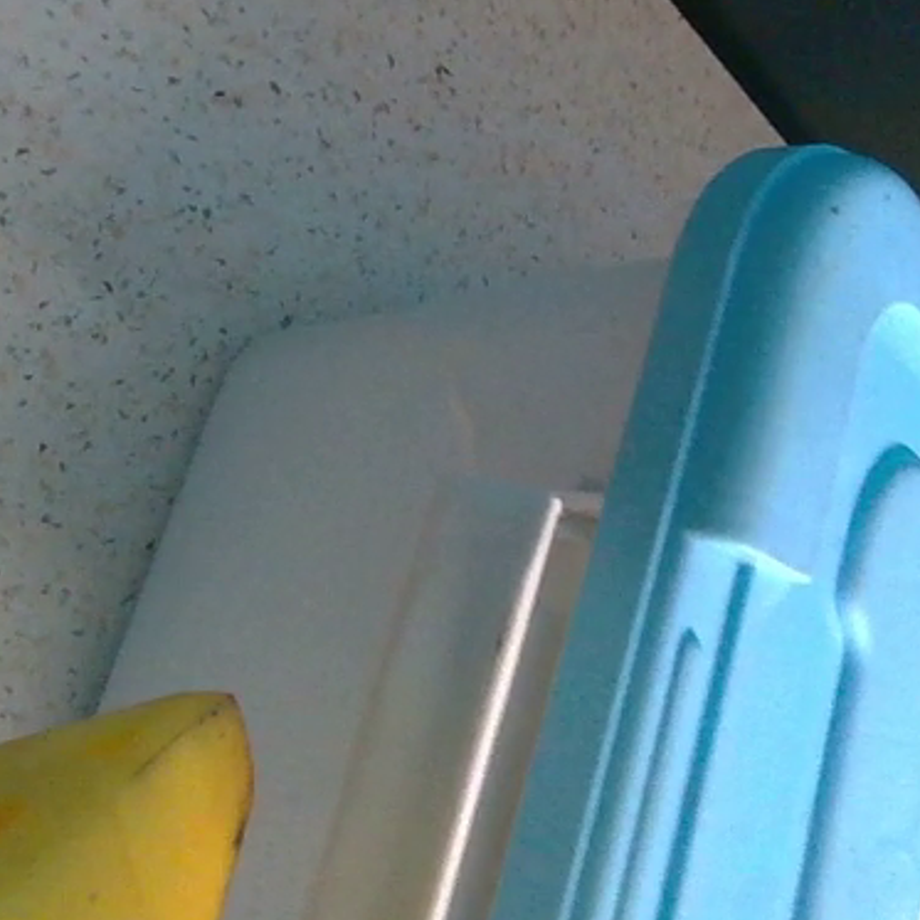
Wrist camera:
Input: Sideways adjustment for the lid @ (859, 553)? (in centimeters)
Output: right: 4.0 cm
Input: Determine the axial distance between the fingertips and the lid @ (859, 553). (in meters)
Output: 0.060 m
